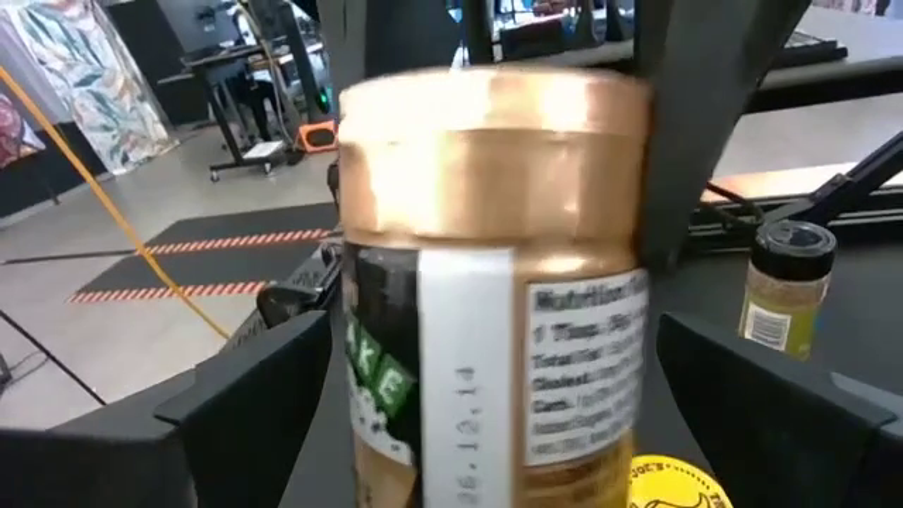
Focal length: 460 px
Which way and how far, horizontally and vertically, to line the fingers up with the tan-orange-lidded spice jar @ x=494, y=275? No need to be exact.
Left by 0 cm / up by 3 cm
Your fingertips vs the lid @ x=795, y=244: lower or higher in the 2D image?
Lower
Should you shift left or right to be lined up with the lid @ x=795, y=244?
Right
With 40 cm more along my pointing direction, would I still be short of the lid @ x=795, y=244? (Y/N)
N
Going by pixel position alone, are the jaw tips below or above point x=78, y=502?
Above
